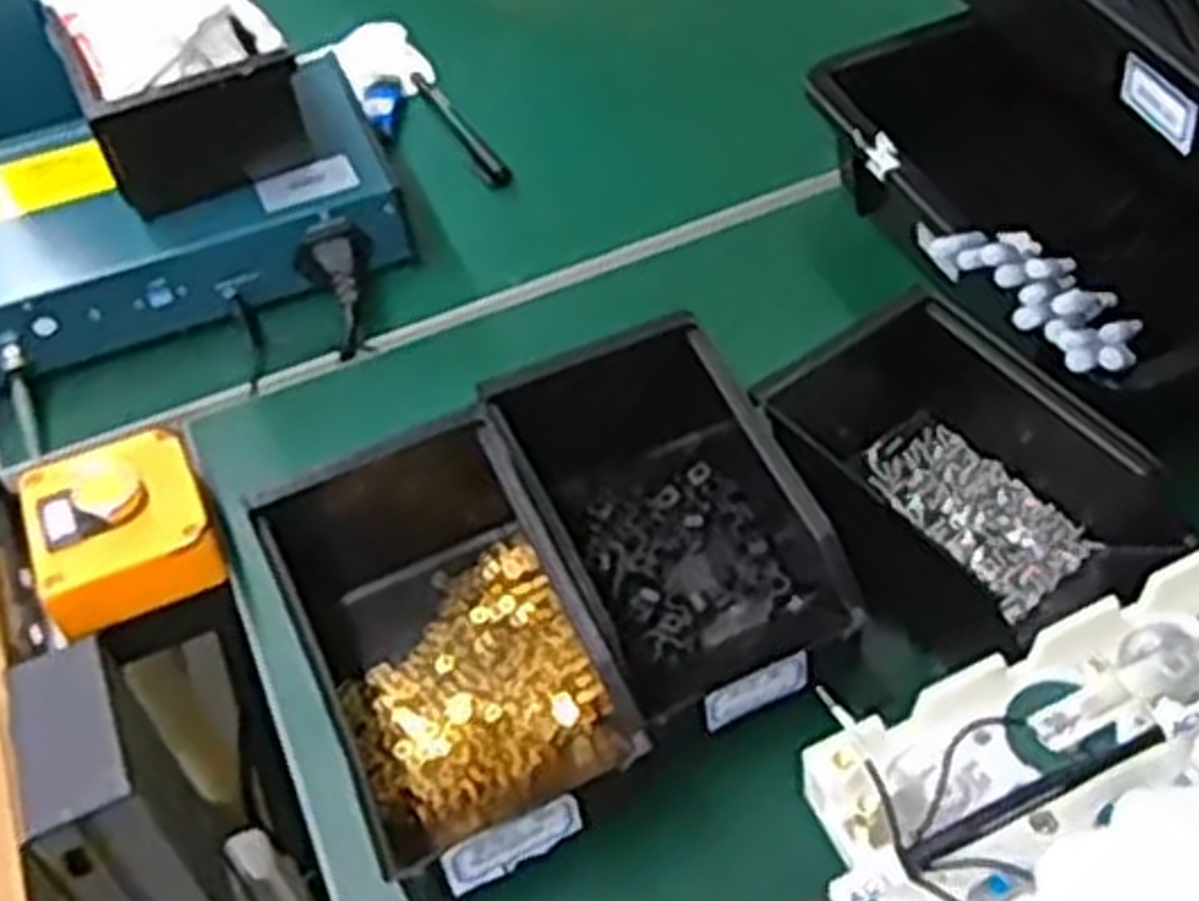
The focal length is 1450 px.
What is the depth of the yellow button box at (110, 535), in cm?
64.6
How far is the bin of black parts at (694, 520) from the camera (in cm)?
62.8
